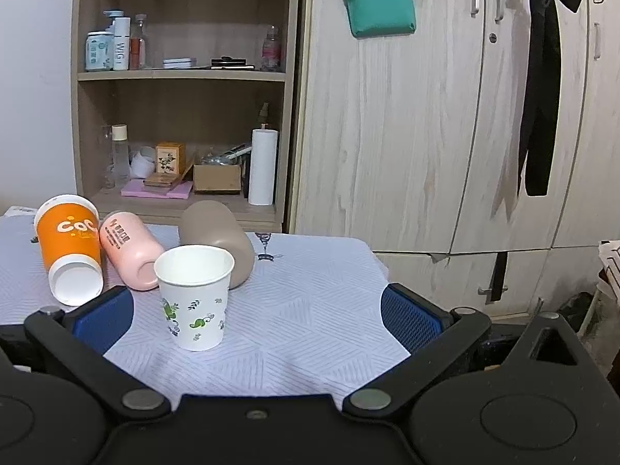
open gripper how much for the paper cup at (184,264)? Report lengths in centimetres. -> Close to 5.8 centimetres.
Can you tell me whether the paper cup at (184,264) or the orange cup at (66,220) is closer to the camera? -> The paper cup, by the look of it.
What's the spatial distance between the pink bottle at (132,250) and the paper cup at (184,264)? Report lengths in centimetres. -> Roughly 8.1 centimetres.
